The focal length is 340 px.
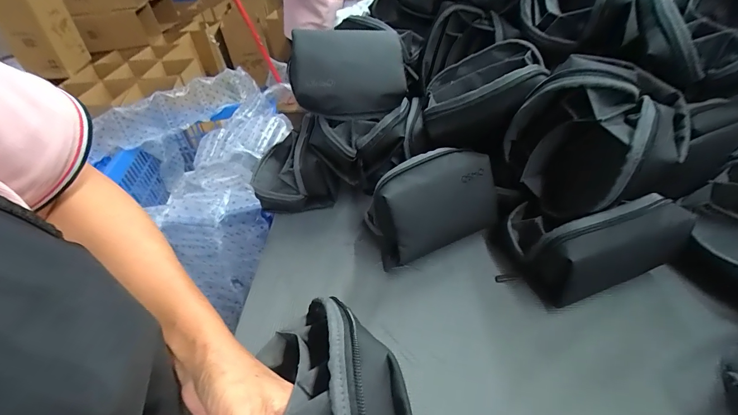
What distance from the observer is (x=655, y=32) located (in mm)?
418

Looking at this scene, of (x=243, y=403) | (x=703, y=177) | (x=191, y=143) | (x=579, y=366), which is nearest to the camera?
(x=243, y=403)

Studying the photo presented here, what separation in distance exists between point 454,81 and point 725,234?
0.415 metres

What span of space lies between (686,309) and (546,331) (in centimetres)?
16.3

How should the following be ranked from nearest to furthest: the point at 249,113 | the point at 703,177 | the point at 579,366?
the point at 579,366 → the point at 703,177 → the point at 249,113

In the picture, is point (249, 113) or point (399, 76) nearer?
point (399, 76)

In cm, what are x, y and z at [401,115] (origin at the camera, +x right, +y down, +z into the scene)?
(4.8, -13.5, 50.0)

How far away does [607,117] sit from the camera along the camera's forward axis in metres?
0.333

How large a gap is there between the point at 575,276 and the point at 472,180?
6.19 inches

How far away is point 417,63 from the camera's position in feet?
2.126

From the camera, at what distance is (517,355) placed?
378mm

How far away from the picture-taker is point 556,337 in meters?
0.384

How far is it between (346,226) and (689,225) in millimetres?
430

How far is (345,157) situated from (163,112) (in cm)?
158.8

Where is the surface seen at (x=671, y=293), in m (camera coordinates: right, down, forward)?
(0.360, 0.102, 0.403)

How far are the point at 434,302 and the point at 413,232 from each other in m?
0.096

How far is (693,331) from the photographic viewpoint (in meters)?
0.375

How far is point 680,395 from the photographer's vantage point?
333 mm

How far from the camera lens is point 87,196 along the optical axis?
274 mm

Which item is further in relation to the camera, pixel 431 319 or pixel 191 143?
pixel 191 143

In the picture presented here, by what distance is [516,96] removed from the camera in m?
0.422

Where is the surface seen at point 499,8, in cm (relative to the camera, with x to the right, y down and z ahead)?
(21.7, -33.2, 56.6)

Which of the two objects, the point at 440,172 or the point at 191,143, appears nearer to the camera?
the point at 440,172
